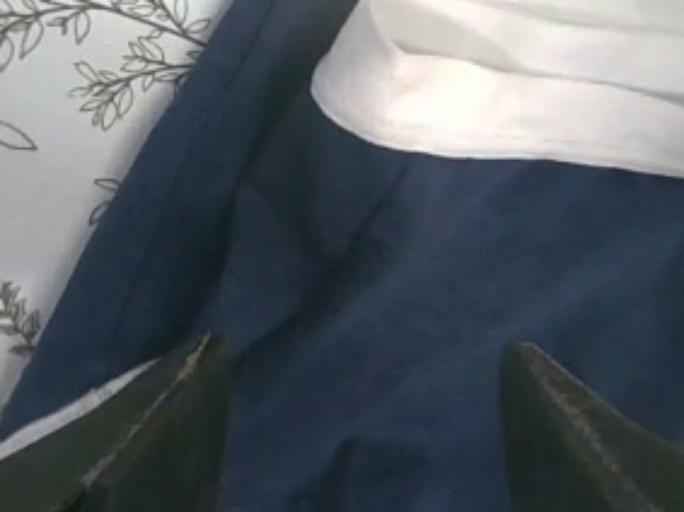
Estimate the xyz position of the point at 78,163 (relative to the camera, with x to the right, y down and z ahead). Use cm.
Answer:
(-4.4, -1.6, 16.0)

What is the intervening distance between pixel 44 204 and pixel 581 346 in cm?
11.8

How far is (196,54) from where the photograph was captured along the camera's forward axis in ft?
0.52

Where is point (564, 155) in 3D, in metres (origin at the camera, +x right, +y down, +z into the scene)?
(0.044, -0.020, 0.187)

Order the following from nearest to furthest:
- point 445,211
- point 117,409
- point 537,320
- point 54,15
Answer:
point 117,409
point 54,15
point 445,211
point 537,320

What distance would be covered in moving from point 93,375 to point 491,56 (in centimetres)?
9.4

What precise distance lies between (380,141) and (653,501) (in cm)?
8.3

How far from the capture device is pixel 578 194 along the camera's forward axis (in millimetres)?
195

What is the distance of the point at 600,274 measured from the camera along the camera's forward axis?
0.667 ft

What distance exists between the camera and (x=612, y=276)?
0.20 meters

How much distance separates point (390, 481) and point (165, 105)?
0.09 meters

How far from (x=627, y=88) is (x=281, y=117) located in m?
0.08

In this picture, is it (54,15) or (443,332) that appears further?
(443,332)

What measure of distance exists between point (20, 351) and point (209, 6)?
2.76 inches

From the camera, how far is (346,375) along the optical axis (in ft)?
0.62

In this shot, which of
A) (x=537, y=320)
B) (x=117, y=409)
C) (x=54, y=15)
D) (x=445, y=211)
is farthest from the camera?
(x=537, y=320)

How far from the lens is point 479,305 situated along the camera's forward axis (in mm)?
195

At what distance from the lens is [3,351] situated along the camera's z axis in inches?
6.72

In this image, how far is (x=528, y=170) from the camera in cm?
18.6

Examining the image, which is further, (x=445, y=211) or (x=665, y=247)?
(x=665, y=247)

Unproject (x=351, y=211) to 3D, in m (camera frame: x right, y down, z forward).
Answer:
(0.002, -0.008, 0.165)

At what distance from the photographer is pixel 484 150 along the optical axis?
0.557 feet
